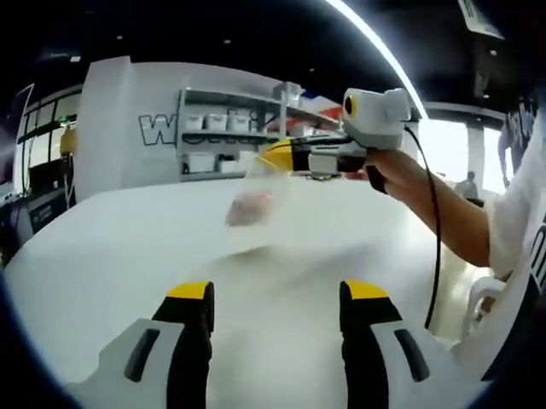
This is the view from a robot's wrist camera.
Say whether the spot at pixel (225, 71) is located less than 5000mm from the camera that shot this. yes
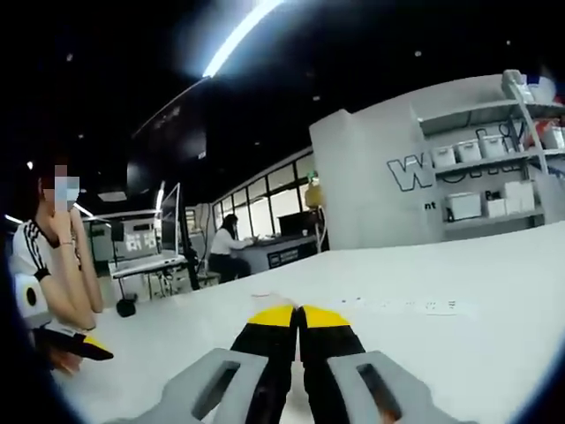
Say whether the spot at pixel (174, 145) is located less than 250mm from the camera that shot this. no
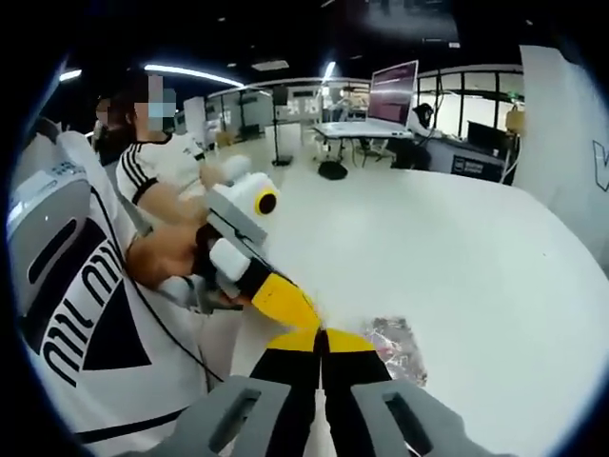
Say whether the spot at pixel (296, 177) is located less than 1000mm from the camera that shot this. yes
